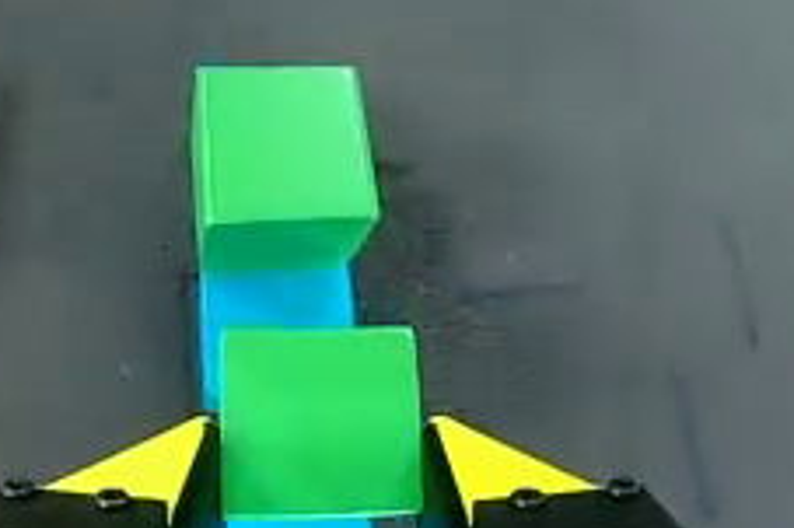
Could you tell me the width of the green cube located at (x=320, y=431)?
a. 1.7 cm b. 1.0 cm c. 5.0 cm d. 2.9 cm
d.
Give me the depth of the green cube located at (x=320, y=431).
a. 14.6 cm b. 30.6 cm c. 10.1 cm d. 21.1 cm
c.
